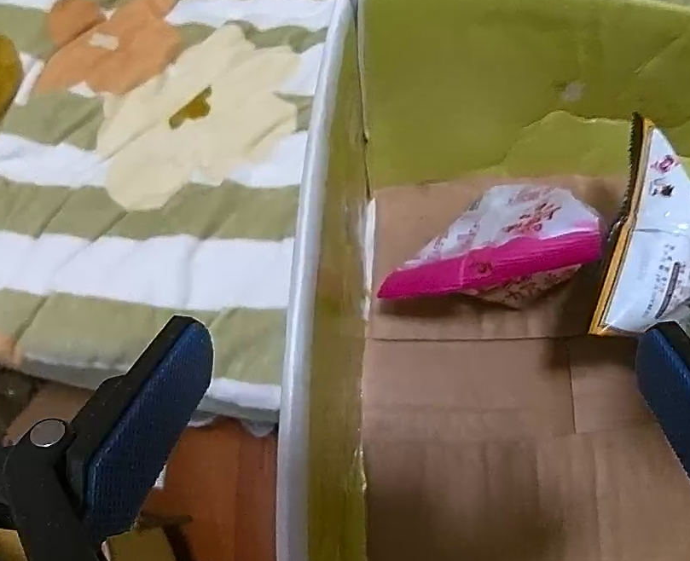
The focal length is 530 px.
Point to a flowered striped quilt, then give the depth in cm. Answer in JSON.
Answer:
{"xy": [129, 14], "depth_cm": 62.3}

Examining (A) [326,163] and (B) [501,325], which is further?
(B) [501,325]

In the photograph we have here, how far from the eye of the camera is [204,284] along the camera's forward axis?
0.480m

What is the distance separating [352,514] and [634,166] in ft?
0.665

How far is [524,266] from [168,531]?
34.82 inches

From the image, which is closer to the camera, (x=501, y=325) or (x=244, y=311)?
(x=501, y=325)

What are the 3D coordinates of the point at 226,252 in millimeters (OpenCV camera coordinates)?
(-112, -24, 491)

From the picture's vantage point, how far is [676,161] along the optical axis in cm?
20.5

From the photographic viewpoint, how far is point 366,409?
25.1cm

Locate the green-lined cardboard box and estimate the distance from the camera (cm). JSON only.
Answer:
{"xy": [564, 65], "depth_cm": 23.2}

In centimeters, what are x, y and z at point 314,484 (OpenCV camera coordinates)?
(-1.0, 5.8, 14.1)

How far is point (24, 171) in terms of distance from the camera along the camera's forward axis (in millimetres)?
530

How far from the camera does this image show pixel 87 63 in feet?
1.899

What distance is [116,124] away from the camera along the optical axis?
55.5cm

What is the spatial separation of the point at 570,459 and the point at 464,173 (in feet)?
0.554

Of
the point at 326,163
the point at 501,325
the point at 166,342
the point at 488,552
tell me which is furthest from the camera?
the point at 501,325

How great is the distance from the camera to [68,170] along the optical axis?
53.2 cm

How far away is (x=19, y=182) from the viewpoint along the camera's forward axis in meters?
0.525

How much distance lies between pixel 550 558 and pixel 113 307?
0.418m
